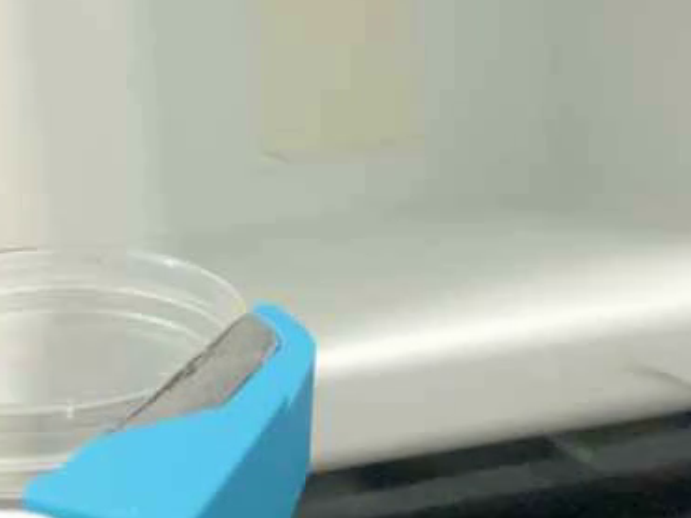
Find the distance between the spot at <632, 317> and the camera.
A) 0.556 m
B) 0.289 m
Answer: B
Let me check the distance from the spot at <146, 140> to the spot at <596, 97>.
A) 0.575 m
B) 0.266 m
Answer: B
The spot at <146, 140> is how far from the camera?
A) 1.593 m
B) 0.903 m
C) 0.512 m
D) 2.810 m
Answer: C
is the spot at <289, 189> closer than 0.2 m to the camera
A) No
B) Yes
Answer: A
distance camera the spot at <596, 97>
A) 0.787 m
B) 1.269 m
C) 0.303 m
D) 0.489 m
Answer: D
